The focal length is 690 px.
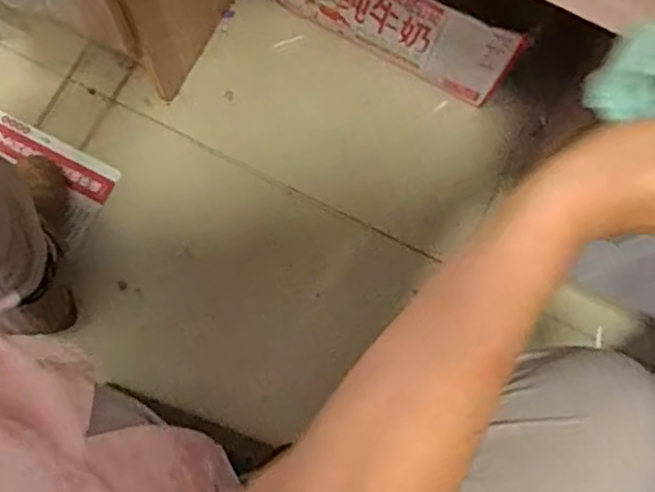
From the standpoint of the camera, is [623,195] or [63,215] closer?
[623,195]

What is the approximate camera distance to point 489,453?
44.3cm

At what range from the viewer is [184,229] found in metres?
0.945

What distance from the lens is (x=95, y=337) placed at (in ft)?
2.940

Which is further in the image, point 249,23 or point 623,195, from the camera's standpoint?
point 249,23

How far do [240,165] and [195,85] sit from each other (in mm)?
135

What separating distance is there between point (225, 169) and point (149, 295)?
202 millimetres

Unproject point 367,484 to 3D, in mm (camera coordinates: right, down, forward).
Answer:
(18, 111, 325)

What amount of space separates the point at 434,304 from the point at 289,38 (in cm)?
71.9

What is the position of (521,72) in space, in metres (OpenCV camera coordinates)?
(0.283, -0.254, 1.005)

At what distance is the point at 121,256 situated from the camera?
0.930m

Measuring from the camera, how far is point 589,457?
425mm

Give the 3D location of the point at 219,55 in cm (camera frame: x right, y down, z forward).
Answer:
(-15.6, -27.6, 98.2)

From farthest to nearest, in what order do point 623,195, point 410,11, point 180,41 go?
point 180,41 → point 410,11 → point 623,195

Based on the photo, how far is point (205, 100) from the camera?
3.184ft

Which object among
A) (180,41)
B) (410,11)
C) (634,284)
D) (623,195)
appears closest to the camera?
(623,195)

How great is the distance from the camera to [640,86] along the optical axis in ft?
1.235

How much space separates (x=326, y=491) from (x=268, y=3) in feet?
2.696

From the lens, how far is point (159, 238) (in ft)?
3.085

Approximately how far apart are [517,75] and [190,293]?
1.853 ft

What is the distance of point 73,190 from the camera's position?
3.047 feet

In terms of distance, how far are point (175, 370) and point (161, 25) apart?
44.8 cm

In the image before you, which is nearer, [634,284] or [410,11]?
[634,284]
